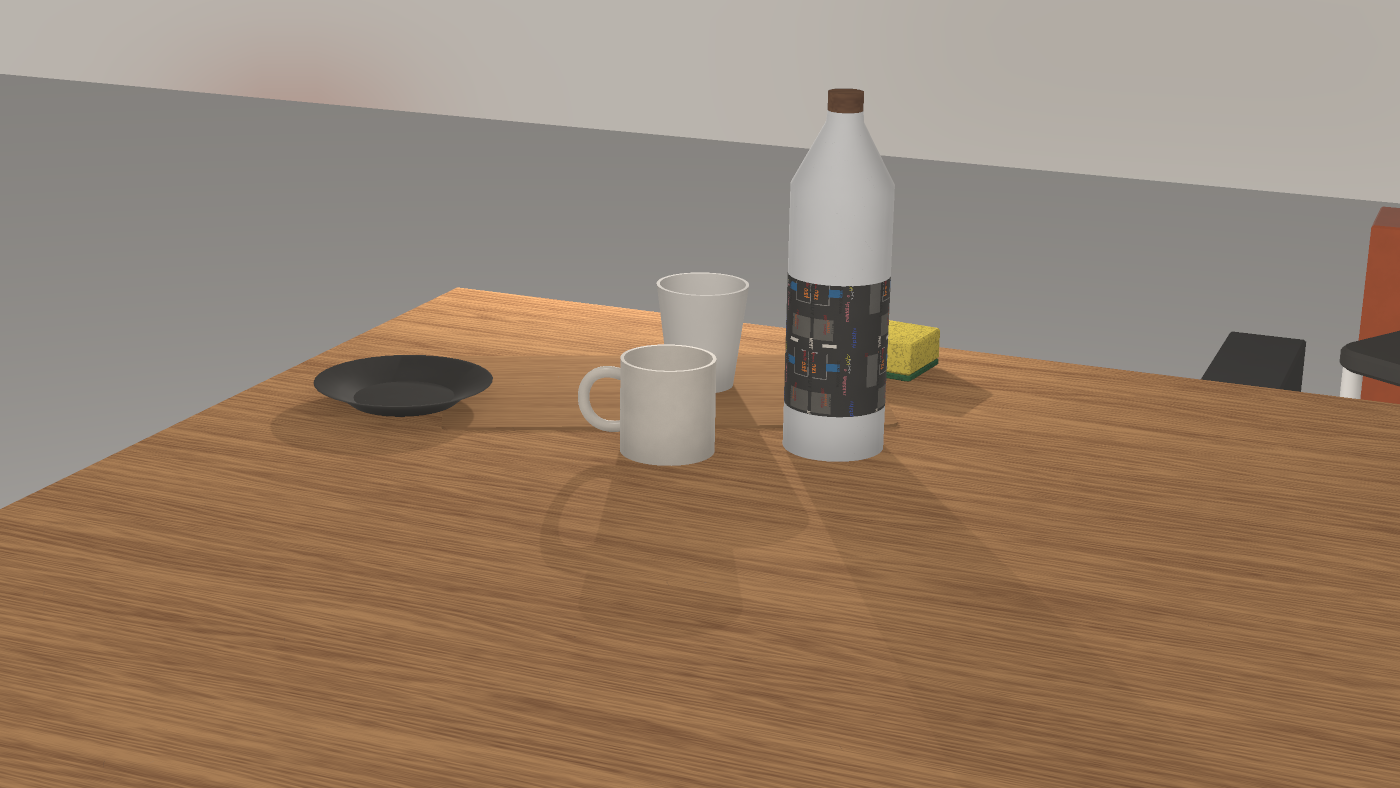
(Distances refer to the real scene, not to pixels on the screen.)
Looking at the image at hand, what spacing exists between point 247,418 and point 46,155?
4801mm

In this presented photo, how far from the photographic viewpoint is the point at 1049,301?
502.0 centimetres

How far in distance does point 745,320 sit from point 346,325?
0.877 m

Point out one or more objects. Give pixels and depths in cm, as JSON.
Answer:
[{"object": "cup", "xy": [705, 316], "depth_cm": 199.0}, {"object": "mug", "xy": [660, 404], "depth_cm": 182.1}]

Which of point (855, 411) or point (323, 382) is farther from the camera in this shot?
point (323, 382)

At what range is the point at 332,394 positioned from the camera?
195.2 centimetres

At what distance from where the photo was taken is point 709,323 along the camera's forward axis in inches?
78.46

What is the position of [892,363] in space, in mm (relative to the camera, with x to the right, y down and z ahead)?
(184, -29, 2071)

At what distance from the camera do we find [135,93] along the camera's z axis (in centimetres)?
747.2

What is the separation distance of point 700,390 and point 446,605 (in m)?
0.371

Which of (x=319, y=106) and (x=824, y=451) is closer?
(x=824, y=451)

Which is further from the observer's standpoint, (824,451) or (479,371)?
(479,371)

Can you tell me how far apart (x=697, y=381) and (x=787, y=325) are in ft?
0.316

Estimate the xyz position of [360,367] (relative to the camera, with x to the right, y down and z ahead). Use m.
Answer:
(-0.318, -0.025, 2.031)

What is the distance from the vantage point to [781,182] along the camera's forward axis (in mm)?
6240

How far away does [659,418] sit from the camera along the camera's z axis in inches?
71.83

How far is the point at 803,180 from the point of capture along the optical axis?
1.804 metres

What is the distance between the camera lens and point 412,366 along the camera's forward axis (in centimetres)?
204.5
